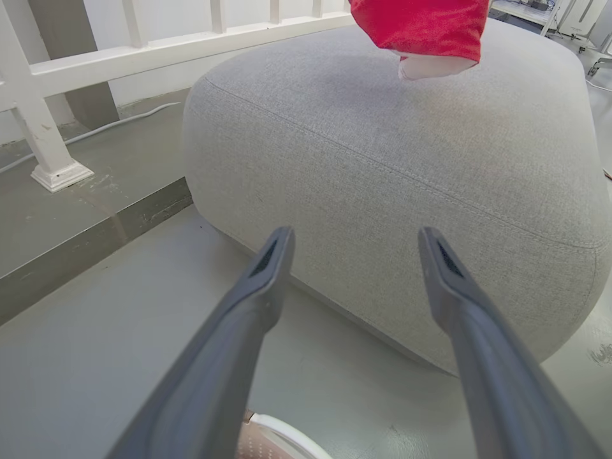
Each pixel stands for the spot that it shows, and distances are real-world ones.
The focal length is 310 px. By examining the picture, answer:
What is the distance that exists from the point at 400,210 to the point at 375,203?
0.025 metres

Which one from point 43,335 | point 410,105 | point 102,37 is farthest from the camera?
point 102,37

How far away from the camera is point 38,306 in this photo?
0.498 m

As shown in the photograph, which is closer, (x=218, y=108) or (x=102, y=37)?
(x=218, y=108)

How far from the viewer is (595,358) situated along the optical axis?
500 mm

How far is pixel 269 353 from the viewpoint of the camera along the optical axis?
48.2 centimetres

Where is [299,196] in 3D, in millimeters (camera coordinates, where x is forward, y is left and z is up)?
(351, 7, 38)

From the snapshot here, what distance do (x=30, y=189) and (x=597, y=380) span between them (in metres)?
1.035

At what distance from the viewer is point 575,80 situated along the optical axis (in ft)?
1.644

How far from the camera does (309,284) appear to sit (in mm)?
440

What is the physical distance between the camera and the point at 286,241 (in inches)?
3.84

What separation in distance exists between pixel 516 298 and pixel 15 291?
636 mm

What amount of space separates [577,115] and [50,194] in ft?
2.768

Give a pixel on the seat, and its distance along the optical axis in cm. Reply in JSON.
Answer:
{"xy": [397, 159], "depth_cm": 30.1}

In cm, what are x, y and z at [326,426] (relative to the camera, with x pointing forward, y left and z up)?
(41.9, -2.8, -26.4)

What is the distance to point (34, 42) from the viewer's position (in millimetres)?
637

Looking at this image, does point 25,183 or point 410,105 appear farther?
point 25,183

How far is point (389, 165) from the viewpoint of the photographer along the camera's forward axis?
0.301m
